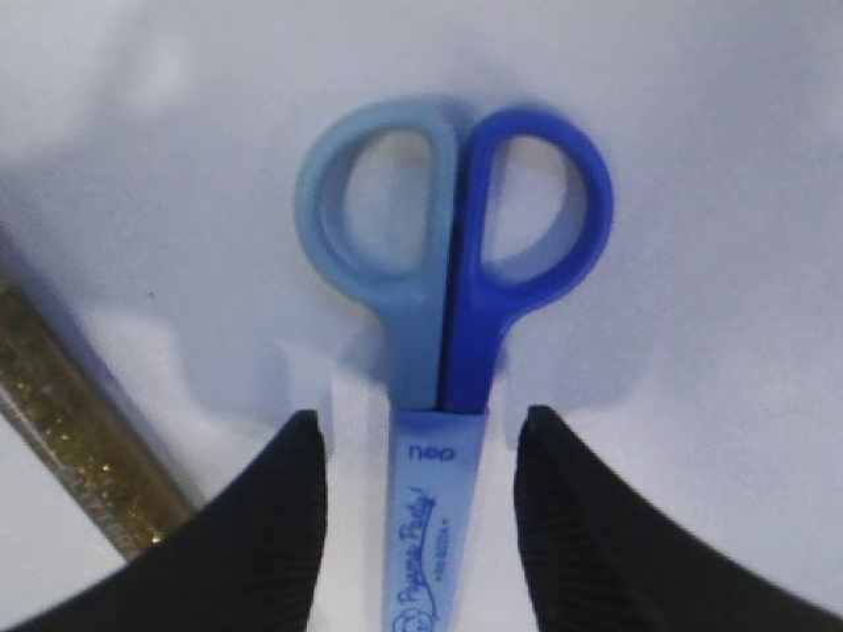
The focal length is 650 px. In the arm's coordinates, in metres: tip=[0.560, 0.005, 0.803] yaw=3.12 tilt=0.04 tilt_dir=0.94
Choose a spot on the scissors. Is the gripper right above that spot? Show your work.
Scissors: at (440, 381)
Spot straight below the gripper: (418, 427)
Gap right in the picture ≈ 0.005 m
Gap up in the picture ≈ 0.010 m
Picture right, in the arm's axes = (cos(yaw), sin(yaw)) = (cos(3.12), sin(3.12)) = (-1.000, 0.022)
Picture up, in the arm's axes = (-sin(yaw), cos(yaw)) = (-0.022, -1.000)
Move = gap right · picture right + gap up · picture up = 0.005 · (-1.000, 0.022) + 0.010 · (-0.022, -1.000) = (-0.005, -0.010) m
New position = tip + move = (0.560, 0.005) + (-0.005, -0.010) = (0.555, -0.005) m
Length of the move = √((-0.005)² + (-0.010)²) = 0.011 m
Lined up (within 0.02 m)? 0.011 < 0.02, so yes
